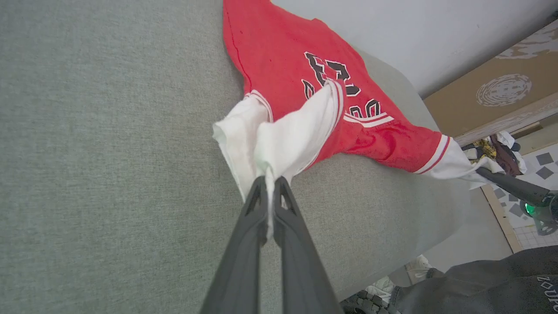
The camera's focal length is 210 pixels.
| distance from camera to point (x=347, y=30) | 26in |
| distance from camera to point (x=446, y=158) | 12in |
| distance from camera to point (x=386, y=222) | 12in |
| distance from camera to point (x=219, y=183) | 7in |
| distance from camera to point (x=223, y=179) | 8in |
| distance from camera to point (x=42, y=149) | 5in |
